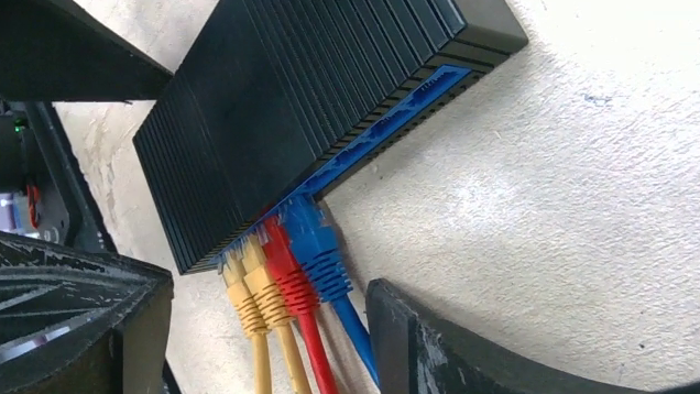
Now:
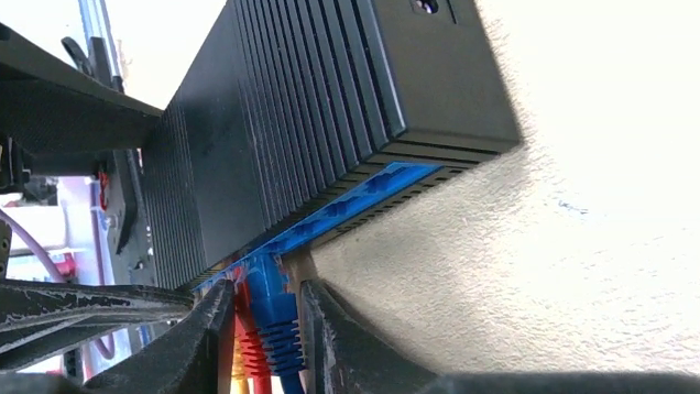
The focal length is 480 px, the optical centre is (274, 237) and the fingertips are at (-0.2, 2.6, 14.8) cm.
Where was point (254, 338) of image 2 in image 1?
[298, 275]
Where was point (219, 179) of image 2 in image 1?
[247, 133]
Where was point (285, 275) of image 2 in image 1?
[320, 212]
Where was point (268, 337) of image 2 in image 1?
[314, 267]
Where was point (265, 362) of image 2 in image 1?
[313, 293]
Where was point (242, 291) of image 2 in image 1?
[276, 237]
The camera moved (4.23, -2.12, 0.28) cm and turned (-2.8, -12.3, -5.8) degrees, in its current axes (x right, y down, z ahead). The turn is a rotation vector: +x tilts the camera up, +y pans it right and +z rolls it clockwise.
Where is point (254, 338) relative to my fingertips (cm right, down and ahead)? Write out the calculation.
Match in image 1: (298, 275)
Lens distortion: small
With the camera's turn undone = (298, 275) rotated by (2.8, 12.3, 5.8) degrees = (401, 260)
Parallax in x = 401 - 254 = 147 px
Pixels from centre = 401 - 274 = 127 px
Depth = (focal length * move right - pixels from centre * move ahead) / parallax = (480 * 4.23 - 127 * 0.28) / 147 = (2030.4 - 35.56) / 147 = 1994.84 / 147 = 13.6 cm
Right of the camera = (x - centre x) * depth / focal length = (254 - 274) * 13.6 / 480 = -0.6 cm
Down from the camera = (y - centre y) * depth / focal length = (338 - 237) * 13.6 / 480 = 2.9 cm
Offset = (right, down, depth) - fingertips = (-0.6, 2.9, 13.6) - (-0.2, 2.6, 14.8) = (-0.4, 0.3, -1.2) cm
Between the fingers? yes
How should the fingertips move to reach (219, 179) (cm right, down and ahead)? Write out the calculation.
Match in image 1: (247, 133)
Lens distortion: small
With the camera's turn undone = (247, 133) rotated by (2.8, 12.3, 5.8) degrees = (363, 110)
Parallax in x = 363 - 219 = 144 px
Pixels from centre = 363 - 274 = 89 px
Depth = (focal length * move right - pixels from centre * move ahead) / parallax = (480 * 4.23 - 89 * 0.28) / 144 = (2030.4 - 24.92) / 144 = 2005.48 / 144 = 13.9 cm
Right of the camera = (x - centre x) * depth / focal length = (219 - 274) * 13.9 / 480 = -1.6 cm
Down from the camera = (y - centre y) * depth / focal length = (179 - 237) * 13.9 / 480 = -1.7 cm
Offset = (right, down, depth) - fingertips = (-1.6, -1.7, 13.9) - (-0.2, 2.6, 14.8) = (-1.4, -4.3, -0.9) cm
Between the fingers? no
